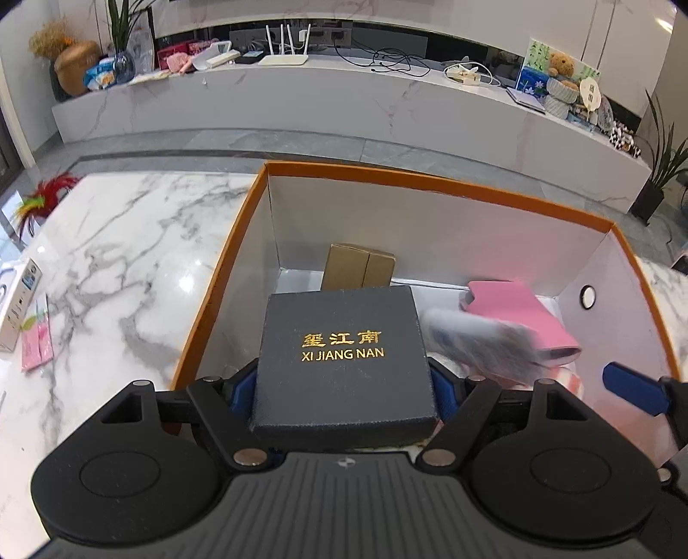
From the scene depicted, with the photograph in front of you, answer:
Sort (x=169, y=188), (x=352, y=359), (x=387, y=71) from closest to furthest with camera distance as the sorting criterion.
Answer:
(x=352, y=359)
(x=169, y=188)
(x=387, y=71)

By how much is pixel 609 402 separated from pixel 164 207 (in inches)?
20.35

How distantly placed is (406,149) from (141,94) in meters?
1.333

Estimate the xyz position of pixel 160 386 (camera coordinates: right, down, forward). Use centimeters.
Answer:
(-15.2, 8.0, 22.3)

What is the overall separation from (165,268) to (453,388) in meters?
0.299

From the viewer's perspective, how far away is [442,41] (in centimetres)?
108.0

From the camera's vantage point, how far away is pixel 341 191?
21.9 cm

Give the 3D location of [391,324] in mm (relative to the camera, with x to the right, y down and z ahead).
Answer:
(20, 16, 140)

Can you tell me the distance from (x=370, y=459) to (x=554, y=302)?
316 mm

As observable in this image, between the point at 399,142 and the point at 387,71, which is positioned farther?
the point at 399,142

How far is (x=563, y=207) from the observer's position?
0.669 ft

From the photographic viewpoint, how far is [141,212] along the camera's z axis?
13.58 inches

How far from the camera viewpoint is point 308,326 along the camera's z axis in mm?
141

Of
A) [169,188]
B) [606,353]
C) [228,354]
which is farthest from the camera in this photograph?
[169,188]

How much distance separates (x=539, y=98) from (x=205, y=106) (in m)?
1.534

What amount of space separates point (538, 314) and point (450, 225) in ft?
0.352

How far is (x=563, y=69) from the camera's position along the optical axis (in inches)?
34.85

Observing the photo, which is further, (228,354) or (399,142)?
(399,142)

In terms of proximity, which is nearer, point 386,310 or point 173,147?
point 386,310

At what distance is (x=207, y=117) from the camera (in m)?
1.241

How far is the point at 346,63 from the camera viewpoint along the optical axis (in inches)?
42.43

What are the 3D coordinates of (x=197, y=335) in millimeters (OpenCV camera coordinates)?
(-65, 20, 130)

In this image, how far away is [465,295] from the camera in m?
0.288
